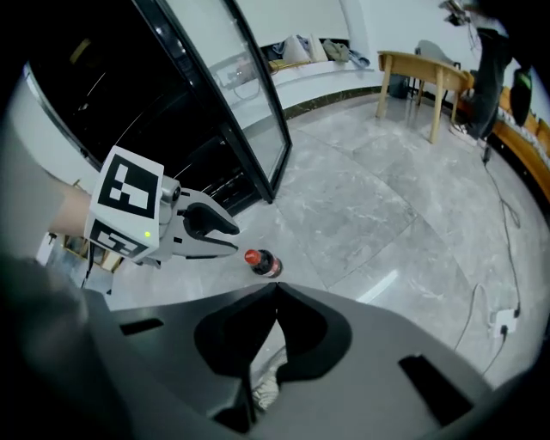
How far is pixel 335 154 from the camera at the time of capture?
1.875ft

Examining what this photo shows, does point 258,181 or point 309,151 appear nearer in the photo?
point 258,181

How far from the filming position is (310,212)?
45.8 cm

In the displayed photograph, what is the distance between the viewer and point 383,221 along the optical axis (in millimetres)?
356

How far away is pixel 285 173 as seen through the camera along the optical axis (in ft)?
1.978

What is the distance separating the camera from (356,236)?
1.202 ft

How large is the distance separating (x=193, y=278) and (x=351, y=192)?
0.726m

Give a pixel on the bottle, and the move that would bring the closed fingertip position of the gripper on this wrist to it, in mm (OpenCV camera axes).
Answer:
(262, 264), offset (-27, 51, 183)

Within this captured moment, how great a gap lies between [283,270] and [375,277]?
27.4 cm

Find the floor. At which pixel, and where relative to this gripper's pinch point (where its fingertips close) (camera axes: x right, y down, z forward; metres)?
[369,198], offset (0.341, -0.127, 0.302)

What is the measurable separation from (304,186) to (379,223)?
0.316 m

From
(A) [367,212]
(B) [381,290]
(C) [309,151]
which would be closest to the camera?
(B) [381,290]

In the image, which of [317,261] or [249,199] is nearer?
[317,261]

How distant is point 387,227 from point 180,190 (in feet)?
1.711

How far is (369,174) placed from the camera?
0.456 m

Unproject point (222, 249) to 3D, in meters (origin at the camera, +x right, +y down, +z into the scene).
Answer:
(-0.083, 0.046, 0.184)

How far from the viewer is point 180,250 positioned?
0.136 metres

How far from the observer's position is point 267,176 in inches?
20.08

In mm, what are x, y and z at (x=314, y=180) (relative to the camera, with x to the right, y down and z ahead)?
(157, -167, 529)
